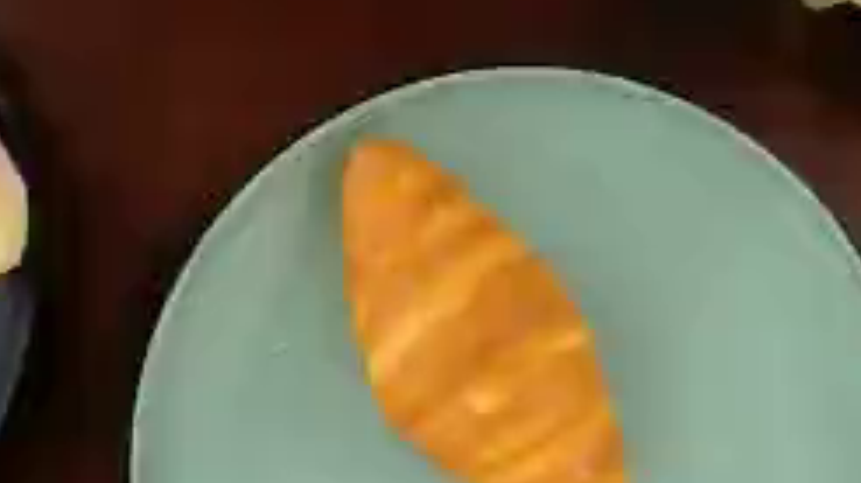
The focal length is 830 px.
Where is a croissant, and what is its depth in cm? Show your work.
Location: (477, 344)
Edge pixels: (395, 427), (551, 271)
Size in the image = √((551 − 395)² + (427 − 271)²) = 221 px
Physical size ≈ 6.8 cm
Distance = focal length × physical size / size in the image = 830 × 6.8 / 221 = 25.5 cm
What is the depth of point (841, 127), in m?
0.315
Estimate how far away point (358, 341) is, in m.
0.279
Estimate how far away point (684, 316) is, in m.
0.295
